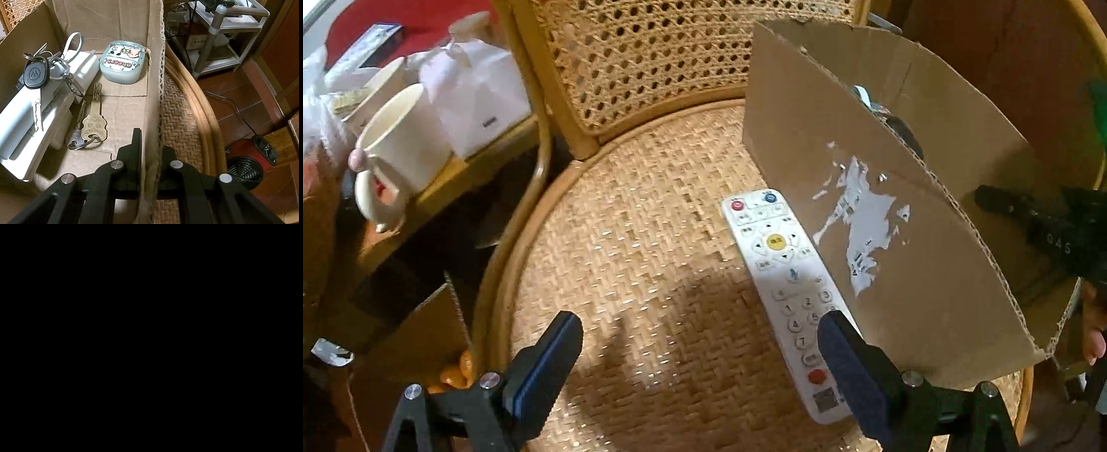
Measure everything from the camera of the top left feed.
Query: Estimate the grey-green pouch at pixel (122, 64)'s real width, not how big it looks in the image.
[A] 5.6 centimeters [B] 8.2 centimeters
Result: [A] 5.6 centimeters
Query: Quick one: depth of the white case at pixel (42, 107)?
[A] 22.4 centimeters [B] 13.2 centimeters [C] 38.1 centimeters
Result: [B] 13.2 centimeters
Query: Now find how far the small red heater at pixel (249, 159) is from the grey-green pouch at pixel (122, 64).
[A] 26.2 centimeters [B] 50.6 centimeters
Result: [B] 50.6 centimeters
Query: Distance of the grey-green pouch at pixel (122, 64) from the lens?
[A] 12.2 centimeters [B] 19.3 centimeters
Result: [B] 19.3 centimeters
